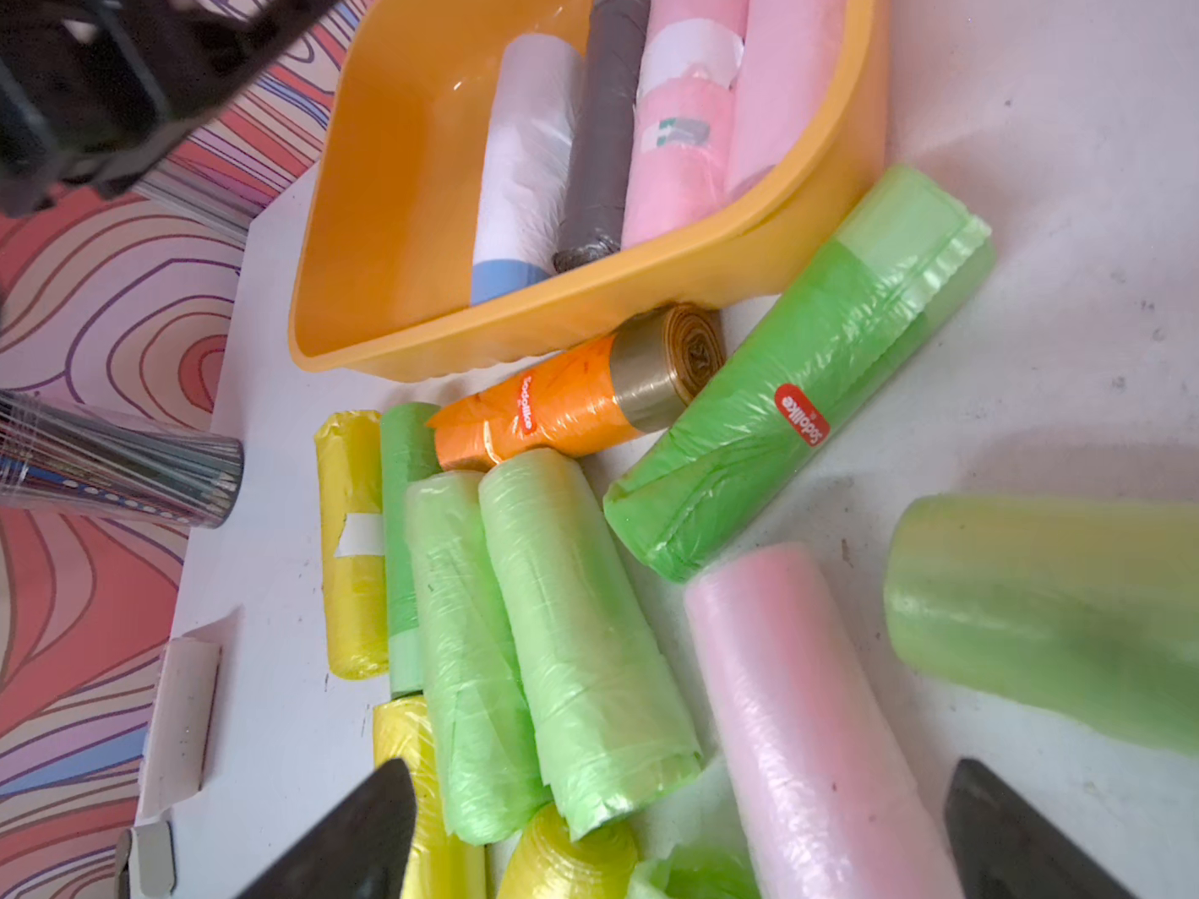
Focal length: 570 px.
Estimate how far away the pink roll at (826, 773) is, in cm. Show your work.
Actual span ≈ 4.8 cm
Edges: (737, 799), (902, 753)
Span in the image = √((902 - 737)² + (799 - 753)²) = 171 px
Distance = focal length · actual span / span in the image = 570 · 4.8 / 171 = 16.0 cm
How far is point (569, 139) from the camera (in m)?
0.290
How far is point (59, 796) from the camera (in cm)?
53.4
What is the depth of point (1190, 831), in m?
0.141
